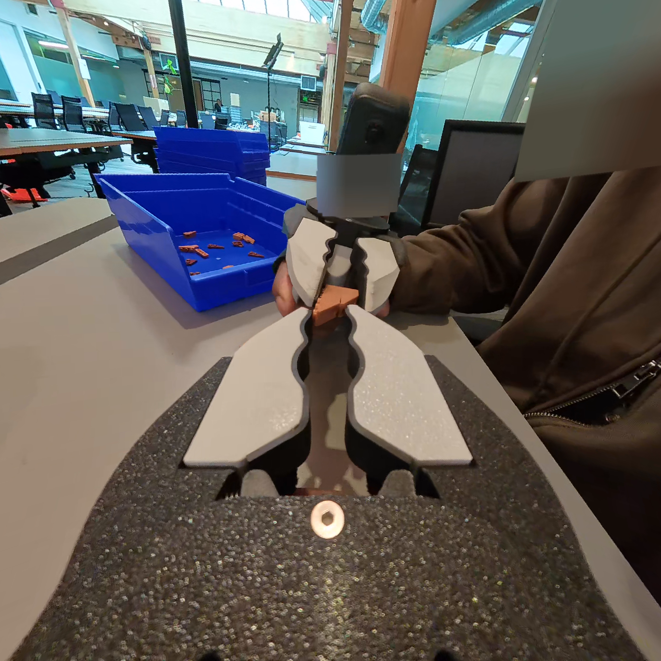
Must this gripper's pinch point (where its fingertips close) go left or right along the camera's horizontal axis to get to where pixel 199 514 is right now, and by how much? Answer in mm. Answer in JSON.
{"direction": "left", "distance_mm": 23}

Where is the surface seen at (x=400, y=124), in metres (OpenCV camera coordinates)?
(0.050, -0.146, 0.197)

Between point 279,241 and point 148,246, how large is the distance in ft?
0.64

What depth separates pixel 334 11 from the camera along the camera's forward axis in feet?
15.25

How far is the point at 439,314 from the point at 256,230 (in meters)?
0.35

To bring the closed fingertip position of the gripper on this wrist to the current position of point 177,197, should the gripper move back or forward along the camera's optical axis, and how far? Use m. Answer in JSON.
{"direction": "forward", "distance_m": 0.342}

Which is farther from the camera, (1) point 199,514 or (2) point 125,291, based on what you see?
(2) point 125,291

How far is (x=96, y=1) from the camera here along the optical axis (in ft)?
14.73

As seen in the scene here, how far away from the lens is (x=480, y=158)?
2.693 ft

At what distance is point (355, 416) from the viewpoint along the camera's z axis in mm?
73

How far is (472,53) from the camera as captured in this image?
3.40 meters

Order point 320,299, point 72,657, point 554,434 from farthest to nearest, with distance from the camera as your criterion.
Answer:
point 554,434, point 320,299, point 72,657

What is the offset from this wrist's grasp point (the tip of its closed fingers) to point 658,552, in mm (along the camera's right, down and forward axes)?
(206, 149, 30)

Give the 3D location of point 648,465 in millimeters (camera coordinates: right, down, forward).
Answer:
(204, 87, 178)

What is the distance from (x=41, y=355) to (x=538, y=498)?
35.9 cm

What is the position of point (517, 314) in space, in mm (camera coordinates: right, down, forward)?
(206, -18, 306)

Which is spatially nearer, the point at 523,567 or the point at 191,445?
the point at 523,567

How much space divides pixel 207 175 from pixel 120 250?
0.20 m

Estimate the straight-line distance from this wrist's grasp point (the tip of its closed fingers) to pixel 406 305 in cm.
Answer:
25.4

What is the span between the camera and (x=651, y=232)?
214 millimetres

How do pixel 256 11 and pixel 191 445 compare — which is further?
pixel 256 11

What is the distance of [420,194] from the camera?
160.5 cm

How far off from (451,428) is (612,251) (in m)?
0.28

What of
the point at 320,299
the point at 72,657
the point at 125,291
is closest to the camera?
the point at 72,657

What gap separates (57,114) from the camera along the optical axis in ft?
13.58

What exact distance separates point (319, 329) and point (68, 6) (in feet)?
26.28

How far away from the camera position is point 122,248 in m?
0.45
